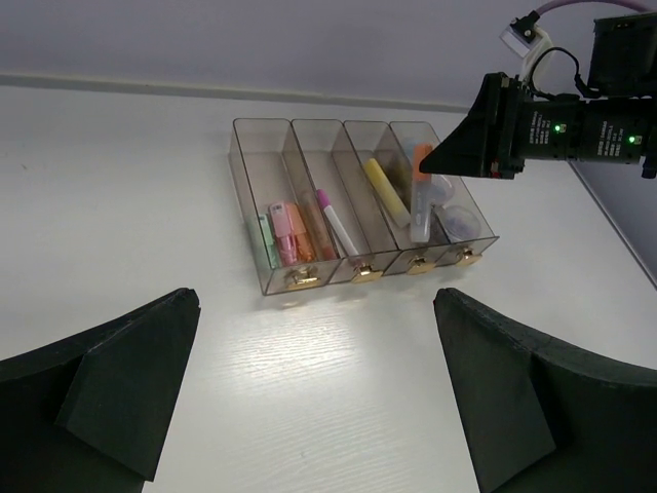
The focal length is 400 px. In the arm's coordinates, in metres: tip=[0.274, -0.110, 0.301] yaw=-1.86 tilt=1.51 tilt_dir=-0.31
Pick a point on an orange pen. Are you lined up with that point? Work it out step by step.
Orange pen: pixel (304, 247)
Going straight down, the gripper lands at: (238, 439)
Offset right in the image ≈ 0.053 m
Offset up in the image ≈ 0.218 m
Image right, in the arm's axes = (cos(yaw), sin(yaw)) = (cos(-1.86), sin(-1.86)) = (-0.285, -0.958)
Image up, in the arm's axes = (-sin(yaw), cos(yaw)) = (0.958, -0.285)
Move = offset right · image right + offset up · image up = 0.053 · (-0.285, -0.958) + 0.218 · (0.958, -0.285) = (0.194, -0.113) m
Target = tip + move = (0.274, -0.110) + (0.194, -0.113) = (0.468, -0.223) m
Distance to move = √(0.194² + (-0.113)²) = 0.225 m
Lined up (within 0.02 m)? 0.225 ≥ 0.02, so no
